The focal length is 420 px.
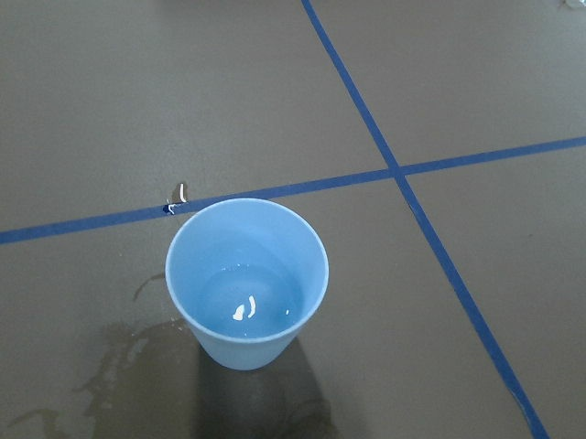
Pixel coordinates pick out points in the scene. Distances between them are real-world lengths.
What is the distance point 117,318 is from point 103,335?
1.2 centimetres

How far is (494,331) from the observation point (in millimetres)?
288

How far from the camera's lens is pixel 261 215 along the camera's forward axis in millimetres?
229

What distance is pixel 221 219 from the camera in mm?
225

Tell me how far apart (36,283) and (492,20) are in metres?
0.56

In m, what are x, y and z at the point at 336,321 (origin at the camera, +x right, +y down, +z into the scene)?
(0.029, 0.068, 0.279)

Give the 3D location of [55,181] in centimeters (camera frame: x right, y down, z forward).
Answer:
(-17.7, -2.7, 31.3)

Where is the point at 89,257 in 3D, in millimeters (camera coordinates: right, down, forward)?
(-137, 27, 283)

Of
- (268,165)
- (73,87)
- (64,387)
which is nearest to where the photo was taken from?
(64,387)

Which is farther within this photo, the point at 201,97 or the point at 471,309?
the point at 201,97

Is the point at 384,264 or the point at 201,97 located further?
the point at 201,97

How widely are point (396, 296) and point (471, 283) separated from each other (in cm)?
5.9

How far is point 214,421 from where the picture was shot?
23.6cm

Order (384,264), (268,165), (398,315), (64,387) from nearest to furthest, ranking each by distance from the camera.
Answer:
(64,387), (398,315), (384,264), (268,165)

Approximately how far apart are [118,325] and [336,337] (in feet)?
0.45

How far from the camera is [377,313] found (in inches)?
11.24

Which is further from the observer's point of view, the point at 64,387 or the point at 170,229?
the point at 170,229

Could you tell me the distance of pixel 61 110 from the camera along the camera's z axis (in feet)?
1.16

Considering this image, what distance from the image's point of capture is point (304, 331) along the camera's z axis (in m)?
0.27

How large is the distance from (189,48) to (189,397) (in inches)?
12.96

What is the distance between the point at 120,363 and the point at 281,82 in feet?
0.93

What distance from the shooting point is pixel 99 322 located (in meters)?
0.26

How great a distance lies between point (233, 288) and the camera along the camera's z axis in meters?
0.27
